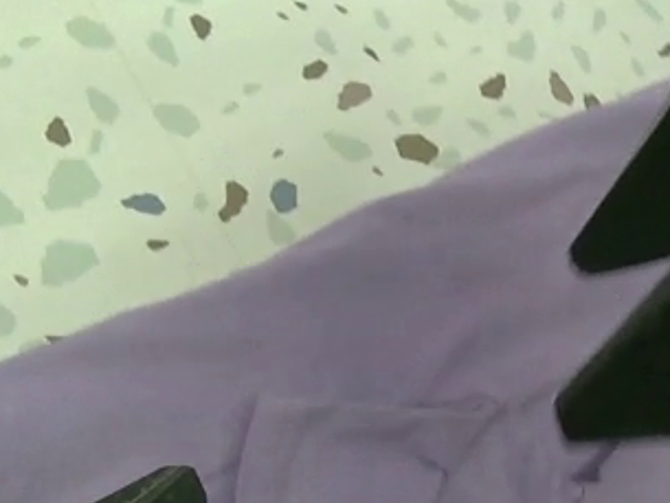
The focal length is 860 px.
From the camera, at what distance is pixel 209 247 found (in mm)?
364

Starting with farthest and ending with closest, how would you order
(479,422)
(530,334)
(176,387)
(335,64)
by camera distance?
(335,64)
(530,334)
(479,422)
(176,387)

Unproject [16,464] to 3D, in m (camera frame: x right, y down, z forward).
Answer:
(-0.108, 0.074, 0.312)

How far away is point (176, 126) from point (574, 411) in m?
0.234

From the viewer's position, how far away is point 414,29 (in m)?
0.440

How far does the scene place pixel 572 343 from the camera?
1.269 ft

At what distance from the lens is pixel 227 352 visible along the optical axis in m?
0.347

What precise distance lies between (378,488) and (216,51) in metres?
0.204

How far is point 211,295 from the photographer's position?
1.166 ft

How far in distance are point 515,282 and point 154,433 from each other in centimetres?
17.1

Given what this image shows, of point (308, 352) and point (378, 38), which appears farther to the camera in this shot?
point (378, 38)

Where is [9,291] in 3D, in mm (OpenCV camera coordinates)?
(-116, 16, 337)

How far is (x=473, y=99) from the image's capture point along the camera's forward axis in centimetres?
43.2

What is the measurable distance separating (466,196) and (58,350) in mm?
187

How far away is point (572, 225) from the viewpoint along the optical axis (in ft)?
1.361

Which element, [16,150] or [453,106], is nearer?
[16,150]

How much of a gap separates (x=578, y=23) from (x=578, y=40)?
12 mm

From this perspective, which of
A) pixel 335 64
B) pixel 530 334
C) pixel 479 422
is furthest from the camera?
pixel 335 64

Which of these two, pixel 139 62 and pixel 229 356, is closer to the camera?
pixel 229 356

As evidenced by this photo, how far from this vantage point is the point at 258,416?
1.112ft

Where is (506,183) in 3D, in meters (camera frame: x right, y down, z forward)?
(0.083, -0.033, 0.414)

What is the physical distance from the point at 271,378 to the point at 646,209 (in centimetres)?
16.0

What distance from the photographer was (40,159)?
36.1 cm
